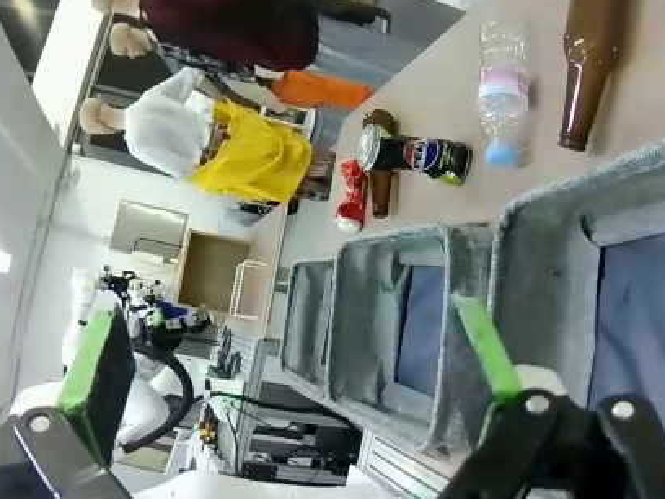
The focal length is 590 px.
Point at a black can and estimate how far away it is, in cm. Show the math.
Pixel: (442, 158)
Edges: (358, 146), (469, 164)
Apparent size = √((469 − 358)² + (164 − 146)²) = 112 px
Physical size ≈ 13.9 cm
Depth = focal length × physical size ÷ apparent size = 590 × 13.9 ÷ 112 = 73.2 cm
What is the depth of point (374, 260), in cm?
77.2
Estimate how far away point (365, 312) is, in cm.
76.9
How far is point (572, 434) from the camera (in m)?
0.089
